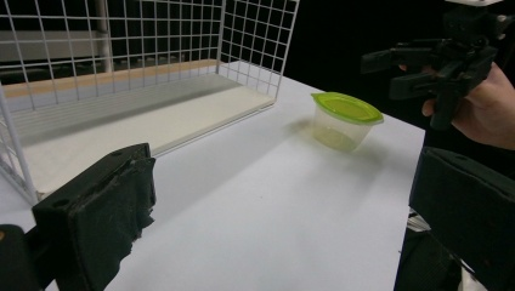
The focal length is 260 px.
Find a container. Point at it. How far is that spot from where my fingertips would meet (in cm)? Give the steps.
Where the fingertips would meet: at (280, 163), depth ≈ 11.4 cm
Container: at (345, 120), depth ≈ 38.5 cm
Forward = object depth - fingertip depth = 38.5 - 11.4 = 27.1 cm
Right of the fingertips ≈ 11.9 cm
Down from the fingertips ≈ -4.4 cm
Straight-line distance = √(forward² + right² + down²) = √(27.1² + 11.9² + (-4.4)²) = 29.9 cm
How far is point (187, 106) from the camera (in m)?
0.41
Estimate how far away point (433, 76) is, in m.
0.29
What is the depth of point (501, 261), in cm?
6.3
